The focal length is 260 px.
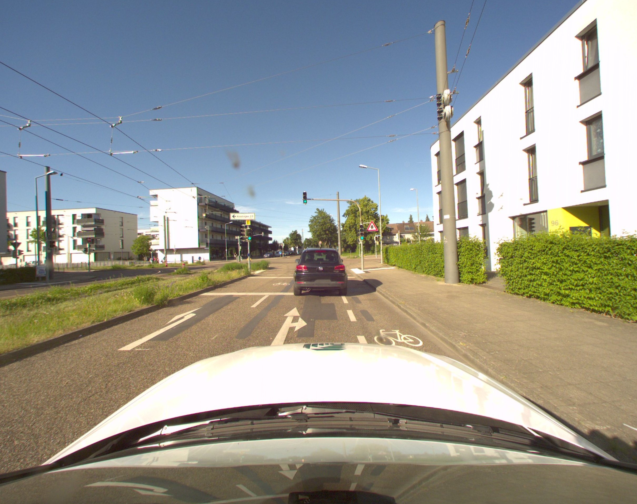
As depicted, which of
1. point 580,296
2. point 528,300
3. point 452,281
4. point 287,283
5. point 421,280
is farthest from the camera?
point 287,283

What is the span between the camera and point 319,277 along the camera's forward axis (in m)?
8.13

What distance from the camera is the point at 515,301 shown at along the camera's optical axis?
625cm

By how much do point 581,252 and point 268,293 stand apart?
8405mm

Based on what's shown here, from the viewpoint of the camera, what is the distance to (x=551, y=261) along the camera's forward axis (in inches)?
230

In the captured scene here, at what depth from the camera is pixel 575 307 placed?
5574 mm

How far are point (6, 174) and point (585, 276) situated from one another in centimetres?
3614

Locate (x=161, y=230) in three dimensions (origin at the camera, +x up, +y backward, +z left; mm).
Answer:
(4737, -56563, 34834)

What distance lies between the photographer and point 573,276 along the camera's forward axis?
5336mm

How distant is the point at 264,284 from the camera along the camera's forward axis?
12.0m

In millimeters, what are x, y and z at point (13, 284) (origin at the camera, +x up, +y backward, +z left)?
(-2305, -18807, 22218)

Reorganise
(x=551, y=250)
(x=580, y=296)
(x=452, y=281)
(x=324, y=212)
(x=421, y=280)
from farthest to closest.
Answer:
(x=324, y=212)
(x=421, y=280)
(x=452, y=281)
(x=551, y=250)
(x=580, y=296)

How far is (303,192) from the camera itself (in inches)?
720

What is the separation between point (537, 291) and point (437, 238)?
5787mm

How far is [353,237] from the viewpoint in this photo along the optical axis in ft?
159

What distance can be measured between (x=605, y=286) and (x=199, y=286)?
11337 mm

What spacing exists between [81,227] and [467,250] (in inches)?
3062

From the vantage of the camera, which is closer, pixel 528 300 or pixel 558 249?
pixel 558 249

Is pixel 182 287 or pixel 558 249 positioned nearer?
pixel 558 249

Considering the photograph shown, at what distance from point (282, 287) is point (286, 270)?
9.04 metres

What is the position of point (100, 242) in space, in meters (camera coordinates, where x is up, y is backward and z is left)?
(2.29, -59.91, 50.98)

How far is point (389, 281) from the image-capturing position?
36.4 ft

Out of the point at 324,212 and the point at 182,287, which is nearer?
the point at 182,287
